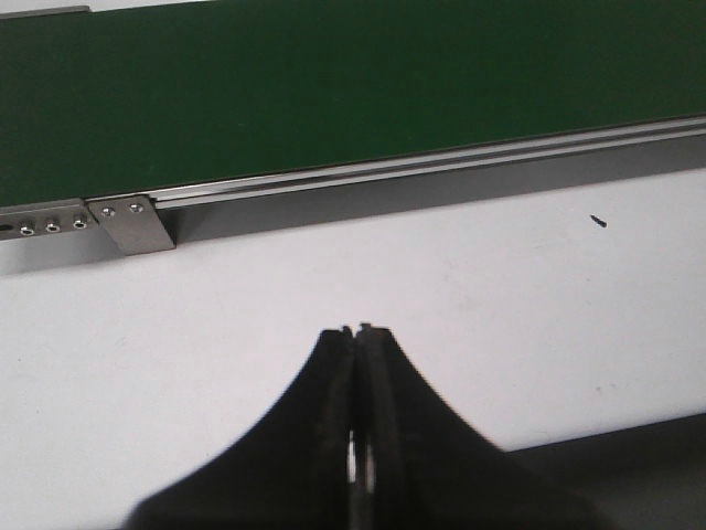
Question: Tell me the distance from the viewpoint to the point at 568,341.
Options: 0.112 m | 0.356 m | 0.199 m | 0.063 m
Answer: 0.356 m

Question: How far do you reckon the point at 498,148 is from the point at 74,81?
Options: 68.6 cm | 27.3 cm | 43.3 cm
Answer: 27.3 cm

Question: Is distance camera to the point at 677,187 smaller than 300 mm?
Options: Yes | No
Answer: No

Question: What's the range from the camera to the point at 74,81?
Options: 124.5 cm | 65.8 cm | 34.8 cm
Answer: 34.8 cm

